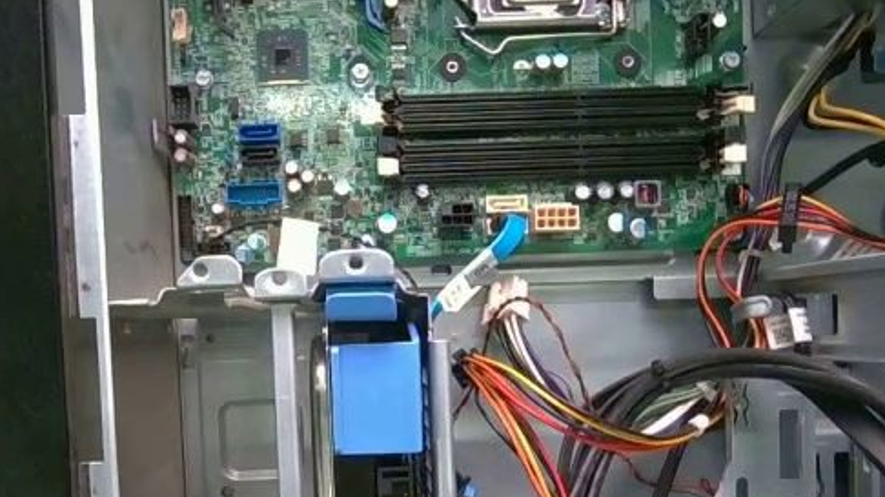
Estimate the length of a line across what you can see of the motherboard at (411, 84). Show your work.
Real span: about 25.0 cm
Endpoints: (171, 89), (746, 78)
Apparent span = sqrt((746 - 171)^2 + (89 - 78)^2) = 575 px
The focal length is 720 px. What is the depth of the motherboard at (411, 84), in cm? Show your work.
Depth = focal length * real span / apparent span = 720 * 25.0 / 575 = 31.3 cm
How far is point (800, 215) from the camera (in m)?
0.277
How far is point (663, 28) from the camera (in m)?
0.312
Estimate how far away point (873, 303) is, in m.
0.241
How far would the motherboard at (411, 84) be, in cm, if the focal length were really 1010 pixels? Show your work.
Depth = focal length * real span / apparent span = 1010 * 25.0 / 575 = 43.9 cm
